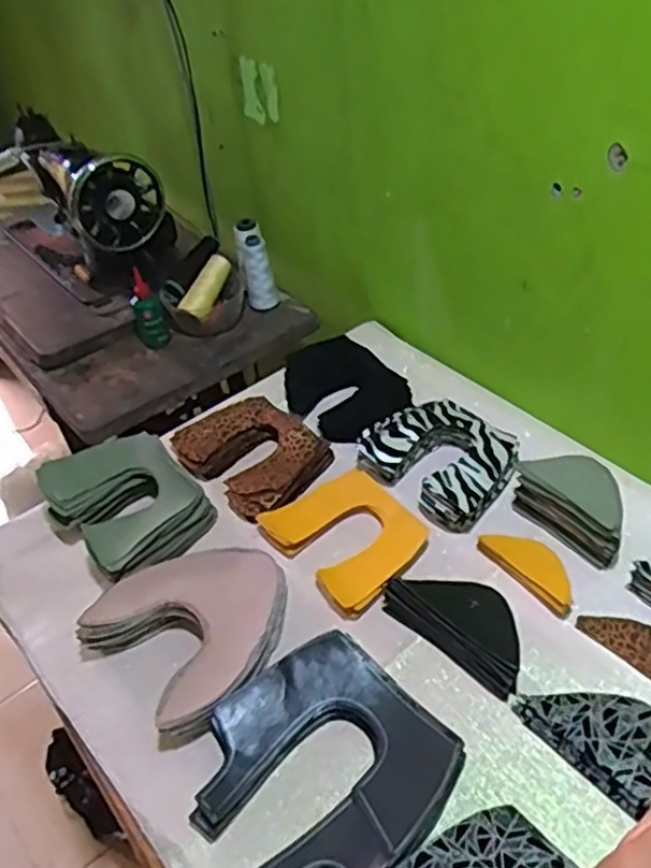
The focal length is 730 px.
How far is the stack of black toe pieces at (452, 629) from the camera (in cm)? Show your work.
Edge pixels: (387, 584), (517, 682)
Actual size ≈ 15.0 cm
Apparent size = √((517 − 387)² + (682 − 584)²) = 163 px
Distance = focal length × actual size ÷ apparent size = 730 × 15.0 ÷ 163 = 67.2 cm
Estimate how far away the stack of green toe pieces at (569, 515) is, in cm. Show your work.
Edge pixels: (518, 462), (621, 534)
Actual size ≈ 12.8 cm
Apparent size = √((621 − 518)² + (534 − 462)²) = 126 px
Distance = focal length × actual size ÷ apparent size = 730 × 12.8 ÷ 126 = 74.2 cm
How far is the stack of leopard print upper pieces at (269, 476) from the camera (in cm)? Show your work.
Edge pixels: (204, 416), (295, 498)
Actual size ≈ 14.4 cm
Apparent size = √((295 − 204)² + (498 − 416)²) = 122 px
Distance = focal length × actual size ÷ apparent size = 730 × 14.4 ÷ 122 = 86.2 cm
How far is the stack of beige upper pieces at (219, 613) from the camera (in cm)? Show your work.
Edge pixels: (155, 717), (287, 600)
Actual size ≈ 16.5 cm
Apparent size = √((287 − 155)² + (717 − 600)²) = 176 px
Distance = focal length × actual size ÷ apparent size = 730 × 16.5 ÷ 176 = 68.4 cm
